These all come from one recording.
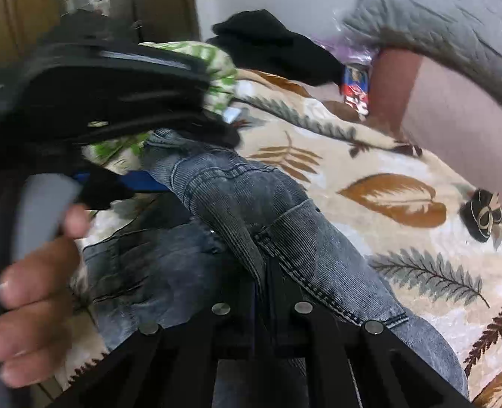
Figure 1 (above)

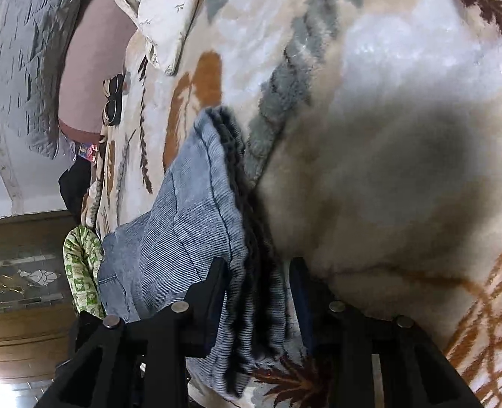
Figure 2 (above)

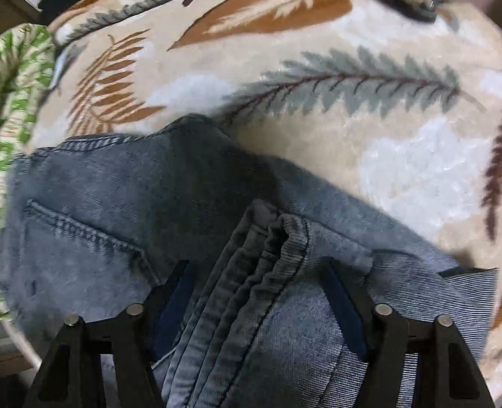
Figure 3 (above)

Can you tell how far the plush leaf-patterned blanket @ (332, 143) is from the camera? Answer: It's roughly 13.8 cm from the lens.
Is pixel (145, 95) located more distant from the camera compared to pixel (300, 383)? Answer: Yes
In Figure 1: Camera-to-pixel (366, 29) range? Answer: Estimated at 32.7 cm.
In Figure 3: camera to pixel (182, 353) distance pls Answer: I'd estimate 11.0 cm.
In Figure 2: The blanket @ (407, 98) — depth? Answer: 7.0 cm, roughly.
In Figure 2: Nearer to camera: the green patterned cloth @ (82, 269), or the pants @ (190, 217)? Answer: The pants sits closer.
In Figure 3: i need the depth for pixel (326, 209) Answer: I'd estimate 11.7 cm.
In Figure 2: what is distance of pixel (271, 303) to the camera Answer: It's 12.8 cm away.
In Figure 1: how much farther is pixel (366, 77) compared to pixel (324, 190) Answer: 11.3 cm farther.
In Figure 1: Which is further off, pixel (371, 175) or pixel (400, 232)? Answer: Pixel (371, 175) is the farther one.
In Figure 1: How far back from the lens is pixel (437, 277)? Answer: I'd say 21.1 cm.
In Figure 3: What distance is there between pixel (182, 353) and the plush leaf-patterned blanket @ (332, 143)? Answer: Roughly 16.0 cm.
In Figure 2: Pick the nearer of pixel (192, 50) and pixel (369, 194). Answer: pixel (369, 194)
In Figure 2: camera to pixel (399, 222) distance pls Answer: 7.9 cm.
